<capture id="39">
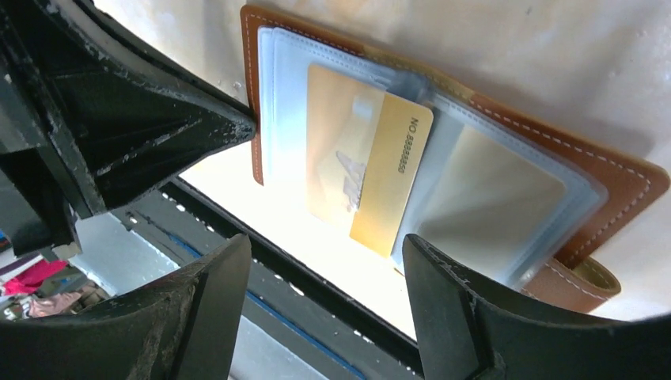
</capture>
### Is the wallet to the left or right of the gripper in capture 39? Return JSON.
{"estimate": "right"}

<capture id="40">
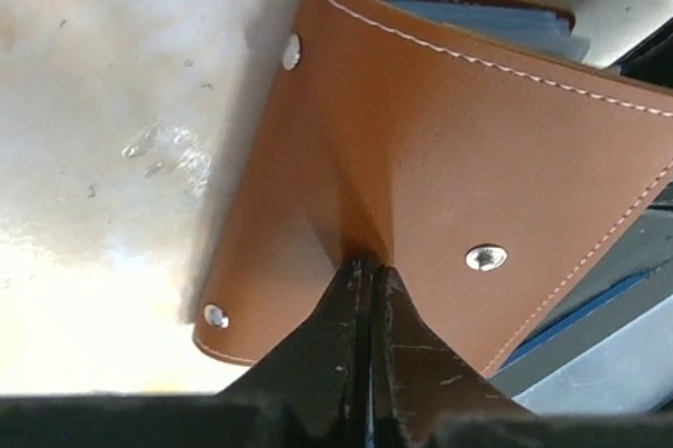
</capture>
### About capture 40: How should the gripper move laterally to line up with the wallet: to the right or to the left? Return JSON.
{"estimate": "right"}

